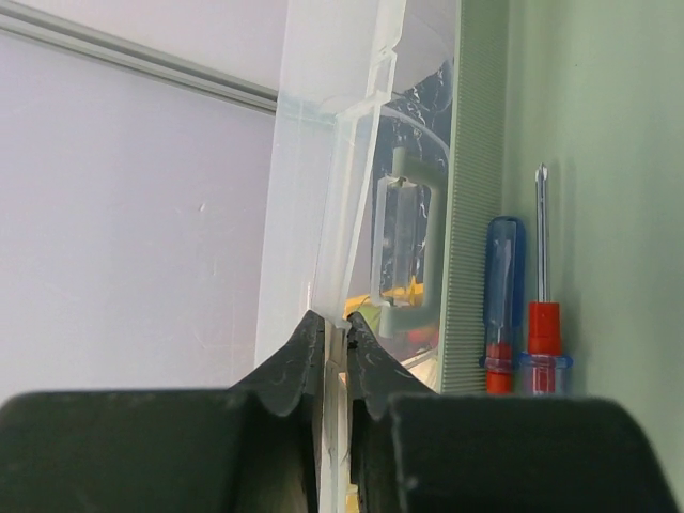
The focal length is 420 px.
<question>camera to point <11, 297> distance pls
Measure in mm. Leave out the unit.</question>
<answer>494</answer>
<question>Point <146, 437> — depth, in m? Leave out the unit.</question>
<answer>0.031</answer>
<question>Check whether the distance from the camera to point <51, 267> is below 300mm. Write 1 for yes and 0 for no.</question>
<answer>0</answer>
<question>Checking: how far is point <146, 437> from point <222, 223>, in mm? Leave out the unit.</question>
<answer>628</answer>
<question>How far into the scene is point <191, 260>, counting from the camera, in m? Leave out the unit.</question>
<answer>0.605</answer>
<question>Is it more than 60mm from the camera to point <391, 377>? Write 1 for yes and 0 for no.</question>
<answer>1</answer>
